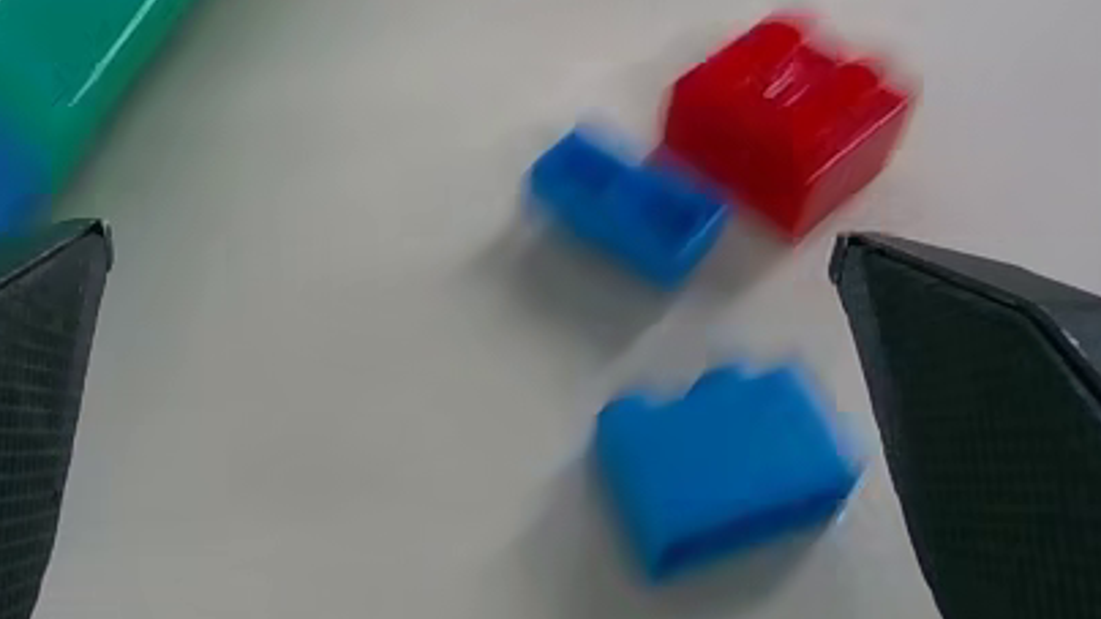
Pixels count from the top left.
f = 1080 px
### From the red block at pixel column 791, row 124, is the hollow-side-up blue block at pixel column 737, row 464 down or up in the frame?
down

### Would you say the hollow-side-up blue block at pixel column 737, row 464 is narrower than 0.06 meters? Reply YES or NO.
YES.

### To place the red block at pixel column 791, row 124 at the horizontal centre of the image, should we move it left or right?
left

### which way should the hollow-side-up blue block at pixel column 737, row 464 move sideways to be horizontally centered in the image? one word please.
left

